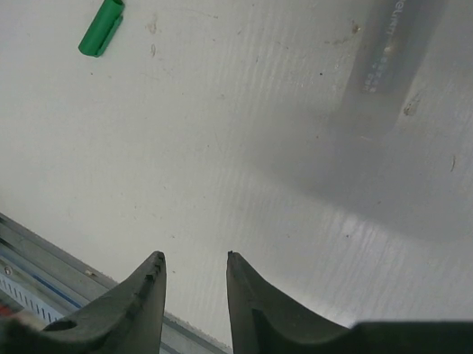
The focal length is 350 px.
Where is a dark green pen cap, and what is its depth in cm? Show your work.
Position in the image: (103, 28)
Edge pixels: (93, 21), (113, 32)
Span in pixels = √((113 - 93)² + (32 - 21)²) = 23 px
True span ≈ 1.4 cm
Depth = focal length · true span / span in pixels = 350 · 1.4 / 23 = 21.3 cm
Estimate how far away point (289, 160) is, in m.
0.19
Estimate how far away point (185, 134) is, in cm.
22.0
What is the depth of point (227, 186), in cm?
21.5
